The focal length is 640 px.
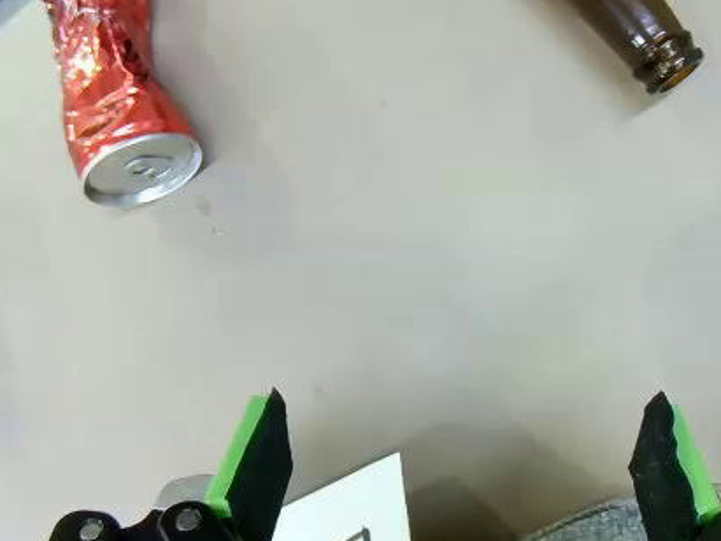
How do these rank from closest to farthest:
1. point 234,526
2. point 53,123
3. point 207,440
1. point 234,526
2. point 207,440
3. point 53,123

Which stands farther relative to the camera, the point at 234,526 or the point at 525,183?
the point at 525,183

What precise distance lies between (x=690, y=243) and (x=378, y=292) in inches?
4.82

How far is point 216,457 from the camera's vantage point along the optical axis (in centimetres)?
25.8

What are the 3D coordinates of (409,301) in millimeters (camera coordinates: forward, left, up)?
(243, -19, -12)

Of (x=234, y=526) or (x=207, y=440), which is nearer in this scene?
(x=234, y=526)

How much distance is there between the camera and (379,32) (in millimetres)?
254

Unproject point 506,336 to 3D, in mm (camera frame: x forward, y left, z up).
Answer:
(233, -54, -25)

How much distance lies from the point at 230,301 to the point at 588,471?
159 mm

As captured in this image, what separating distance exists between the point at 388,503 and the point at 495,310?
0.082m

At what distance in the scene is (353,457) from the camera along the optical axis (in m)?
0.244

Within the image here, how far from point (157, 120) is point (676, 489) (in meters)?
0.214

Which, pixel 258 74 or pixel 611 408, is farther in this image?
pixel 258 74

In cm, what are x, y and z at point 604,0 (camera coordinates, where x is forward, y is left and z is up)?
(19.7, -8.4, 9.5)

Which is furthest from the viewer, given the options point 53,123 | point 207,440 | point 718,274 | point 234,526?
point 53,123

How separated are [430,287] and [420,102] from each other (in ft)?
0.242

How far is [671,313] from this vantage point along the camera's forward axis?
0.716ft

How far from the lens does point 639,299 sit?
8.73 inches

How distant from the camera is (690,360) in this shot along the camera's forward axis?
215 millimetres

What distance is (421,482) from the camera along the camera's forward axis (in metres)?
0.237

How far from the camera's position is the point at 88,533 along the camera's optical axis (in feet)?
0.313

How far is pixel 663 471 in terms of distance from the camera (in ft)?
0.380

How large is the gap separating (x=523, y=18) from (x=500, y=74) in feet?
0.089
